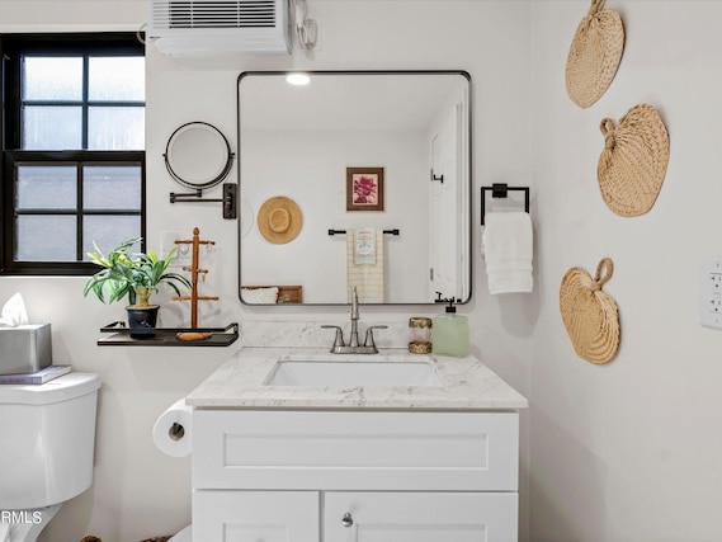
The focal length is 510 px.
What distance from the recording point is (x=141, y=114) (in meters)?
2.00

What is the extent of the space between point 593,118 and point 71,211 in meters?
1.87

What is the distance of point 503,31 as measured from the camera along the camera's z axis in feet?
6.09

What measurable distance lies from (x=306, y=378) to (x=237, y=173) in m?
0.78

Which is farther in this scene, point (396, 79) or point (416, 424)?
point (396, 79)

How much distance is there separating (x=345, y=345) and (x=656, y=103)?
1.17 m

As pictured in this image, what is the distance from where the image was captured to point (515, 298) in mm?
1882

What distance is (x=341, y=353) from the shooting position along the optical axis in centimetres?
178

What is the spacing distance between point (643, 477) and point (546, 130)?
43.2 inches

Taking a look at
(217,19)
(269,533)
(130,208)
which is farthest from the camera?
(130,208)

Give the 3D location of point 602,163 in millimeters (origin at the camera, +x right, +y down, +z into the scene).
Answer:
(610, -273, 1304)

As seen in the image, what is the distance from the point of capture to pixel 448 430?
1.26 meters

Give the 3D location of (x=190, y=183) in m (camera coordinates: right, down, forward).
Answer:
(-0.62, -0.32, 1.86)

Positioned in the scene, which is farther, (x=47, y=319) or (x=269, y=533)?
(x=47, y=319)

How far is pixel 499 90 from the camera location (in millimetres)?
1864

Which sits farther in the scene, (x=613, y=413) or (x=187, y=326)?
(x=187, y=326)

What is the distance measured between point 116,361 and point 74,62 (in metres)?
1.18

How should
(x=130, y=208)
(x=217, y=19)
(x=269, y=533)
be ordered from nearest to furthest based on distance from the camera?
(x=269, y=533) → (x=217, y=19) → (x=130, y=208)

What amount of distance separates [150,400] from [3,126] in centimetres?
119

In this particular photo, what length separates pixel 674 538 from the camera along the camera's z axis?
104 cm

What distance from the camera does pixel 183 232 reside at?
1.88 meters

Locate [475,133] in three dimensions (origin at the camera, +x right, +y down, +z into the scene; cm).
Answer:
(41, -50, 187)

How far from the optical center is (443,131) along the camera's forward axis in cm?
185
